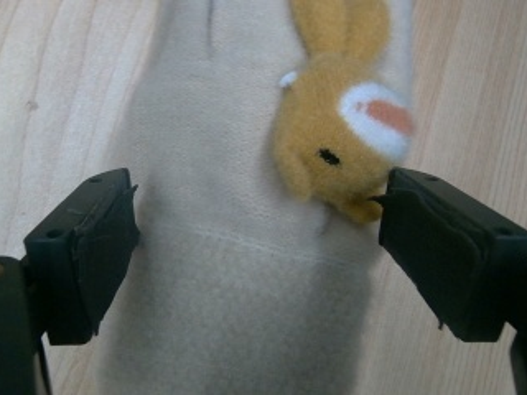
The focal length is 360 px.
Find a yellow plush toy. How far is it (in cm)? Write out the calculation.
Pixel: (343, 119)
Edges: (283, 101), (409, 116)
Size in pixels = √((409 − 283)² + (116 − 101)²) = 127 px
Physical size ≈ 3.0 cm
Distance = focal length × physical size / size in pixels = 360 × 3.0 / 127 = 8.5 cm
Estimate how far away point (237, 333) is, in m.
0.087
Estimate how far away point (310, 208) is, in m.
0.087
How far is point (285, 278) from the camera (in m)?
0.088
